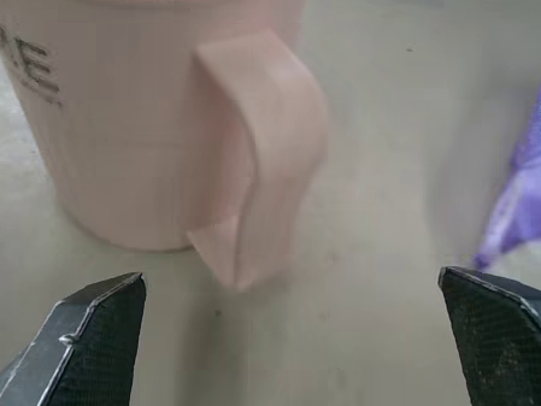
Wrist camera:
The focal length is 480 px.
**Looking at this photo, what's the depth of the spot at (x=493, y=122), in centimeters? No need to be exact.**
about 21 cm

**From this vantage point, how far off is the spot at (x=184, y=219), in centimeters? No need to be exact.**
about 14 cm

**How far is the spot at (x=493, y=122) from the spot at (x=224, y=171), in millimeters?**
about 141 mm

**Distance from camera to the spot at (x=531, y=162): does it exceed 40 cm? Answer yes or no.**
no

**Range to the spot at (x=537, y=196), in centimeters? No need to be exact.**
about 16 cm

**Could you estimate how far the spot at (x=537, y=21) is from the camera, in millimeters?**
about 268 mm

